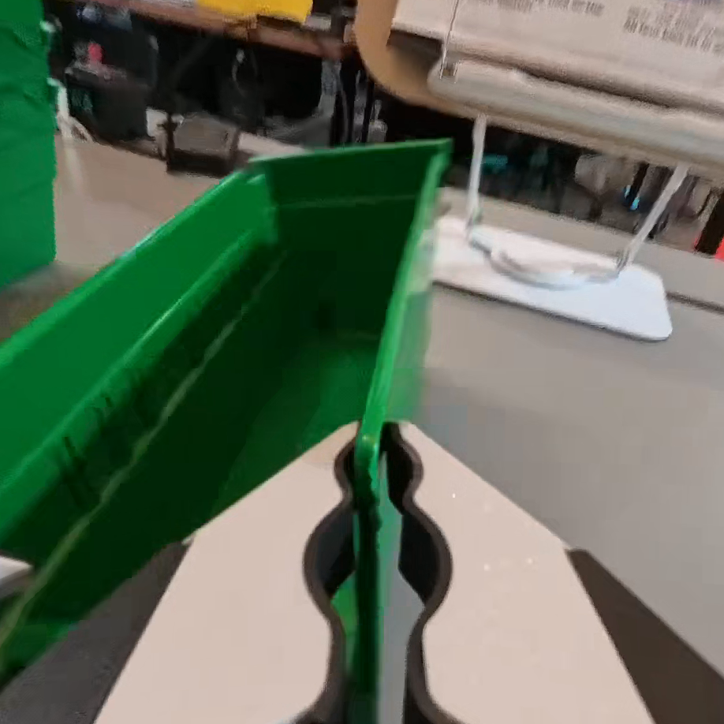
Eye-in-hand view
If I'm looking through this camera, how far away is the surface at column 457, row 367? About 0.403 meters
which one is more distant the surface at column 420, row 157 or the surface at column 127, row 3 The surface at column 127, row 3
Camera distance of the surface at column 257, row 566? About 0.087 meters
How far off is the surface at column 225, row 440 from whoever took this picture? About 0.273 meters
